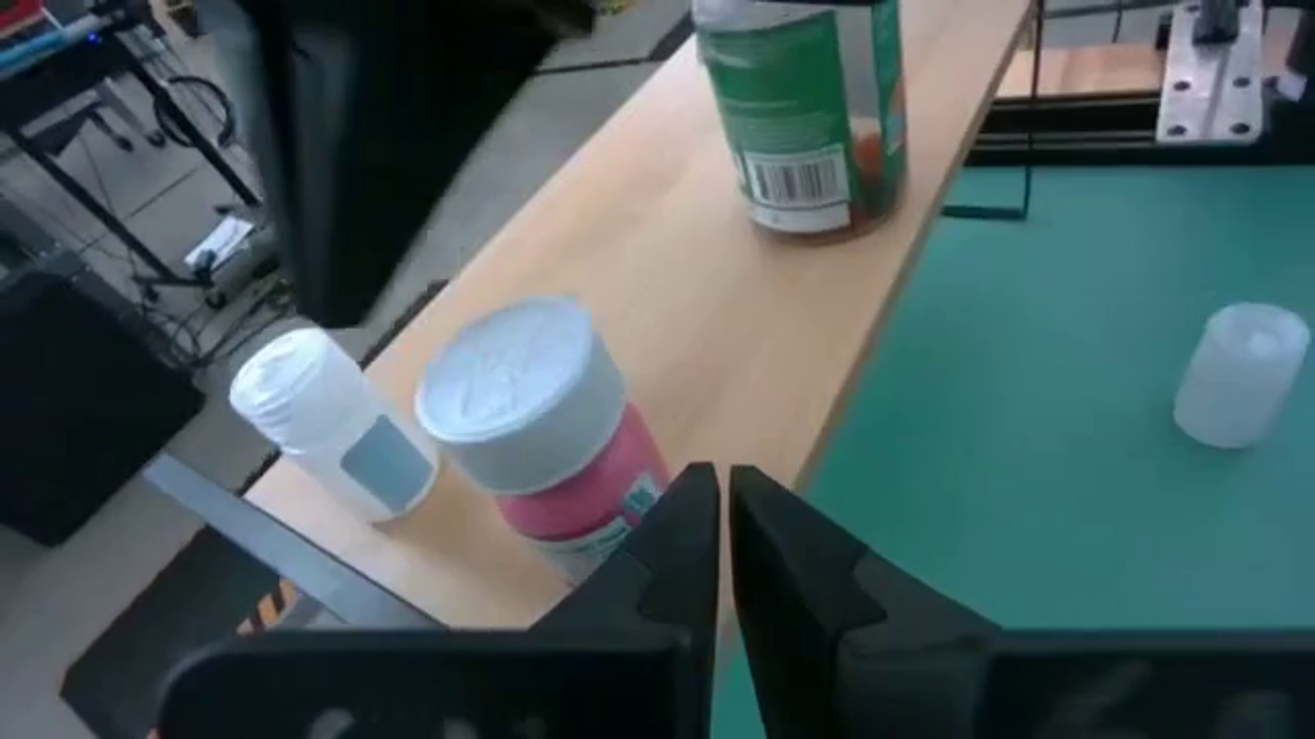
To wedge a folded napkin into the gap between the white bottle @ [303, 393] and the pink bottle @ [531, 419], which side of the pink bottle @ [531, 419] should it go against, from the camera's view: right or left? left
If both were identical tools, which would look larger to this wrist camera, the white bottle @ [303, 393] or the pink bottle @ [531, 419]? the pink bottle
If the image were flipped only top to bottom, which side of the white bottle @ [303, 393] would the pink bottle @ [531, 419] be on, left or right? right
